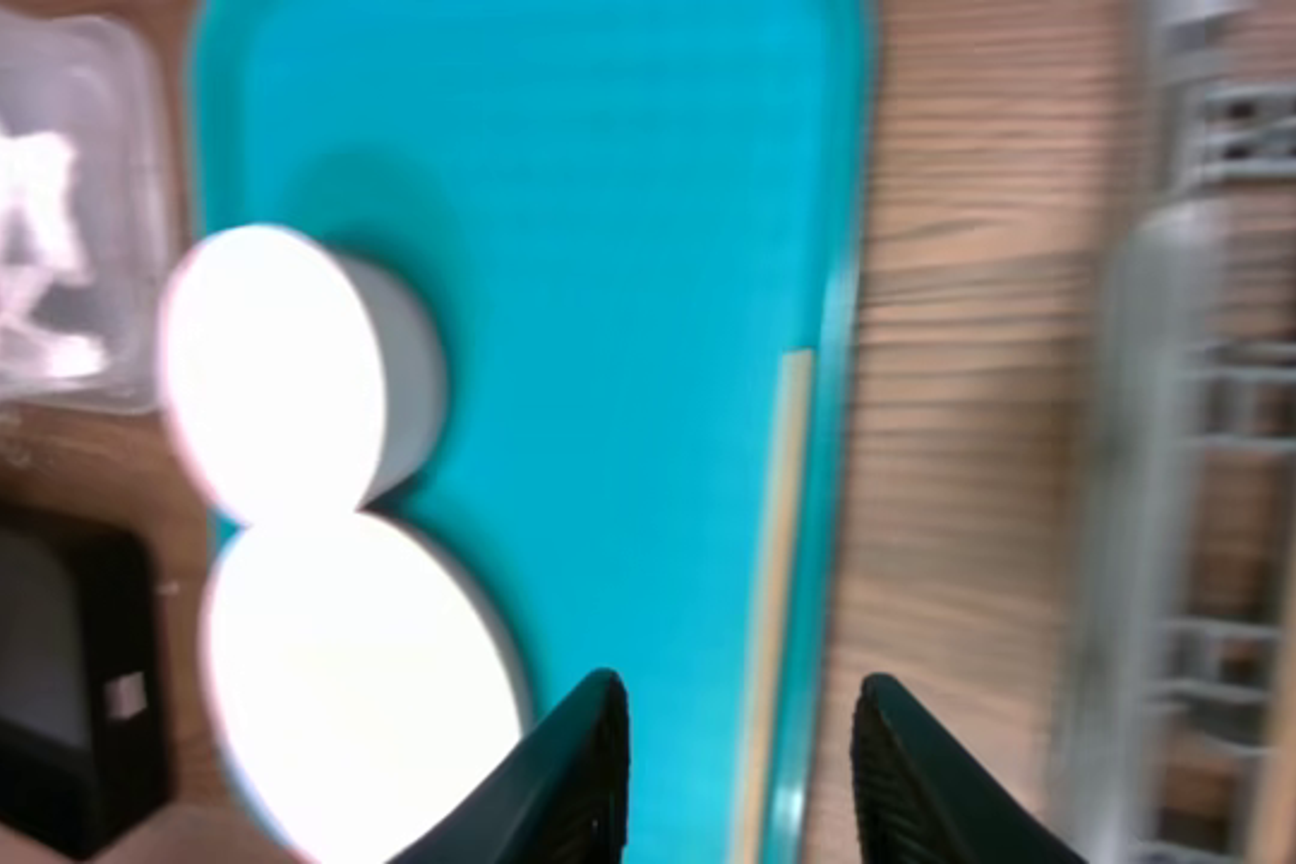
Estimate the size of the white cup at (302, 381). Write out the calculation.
True size ≈ 11.0 cm
Endpoints: (279, 228), (323, 515)
Size in pixels = √((323 - 279)² + (515 - 228)²) = 290 px
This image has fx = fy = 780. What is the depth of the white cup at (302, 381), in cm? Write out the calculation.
Distance from the camera = focal length × true size / size in pixels = 780 × 11.0 / 290 = 29.6 cm
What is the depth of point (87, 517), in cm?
44.3
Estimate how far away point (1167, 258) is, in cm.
17.4
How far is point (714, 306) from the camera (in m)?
0.274
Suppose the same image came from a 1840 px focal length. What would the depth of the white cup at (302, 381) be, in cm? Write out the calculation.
Distance from the camera = focal length × true size / size in pixels = 1840 × 11.0 / 290 = 69.8 cm
